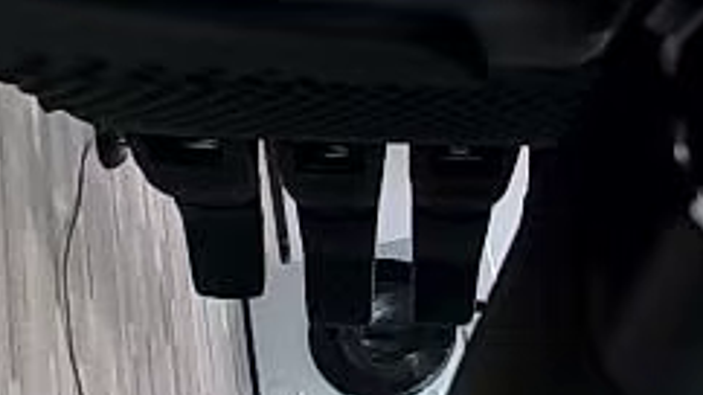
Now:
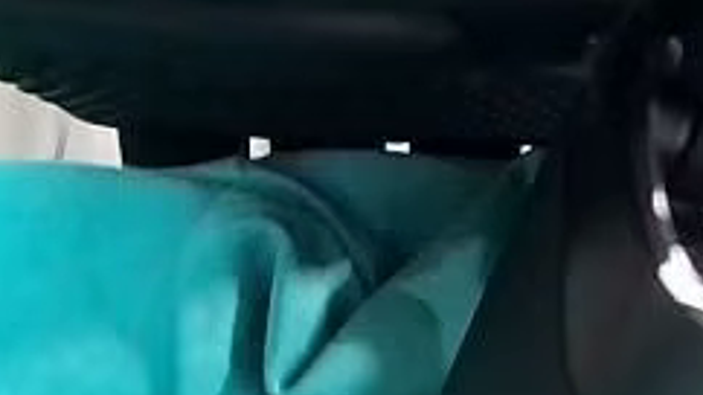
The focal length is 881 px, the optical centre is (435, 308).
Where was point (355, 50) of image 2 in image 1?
on the gripper
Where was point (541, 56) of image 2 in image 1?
on the gripper
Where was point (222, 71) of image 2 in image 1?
on the gripper
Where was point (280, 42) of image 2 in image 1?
on the gripper
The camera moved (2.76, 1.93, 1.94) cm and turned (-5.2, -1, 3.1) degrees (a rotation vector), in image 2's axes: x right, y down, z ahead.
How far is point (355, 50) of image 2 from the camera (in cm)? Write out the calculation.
Same point in image 1: it moves with the camera, so can't triangulate
Estimated depth ~ 7.9 cm
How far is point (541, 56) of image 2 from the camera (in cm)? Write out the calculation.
Same point in image 1: it moves with the camera, so can't triangulate
Estimated depth ~ 7.8 cm
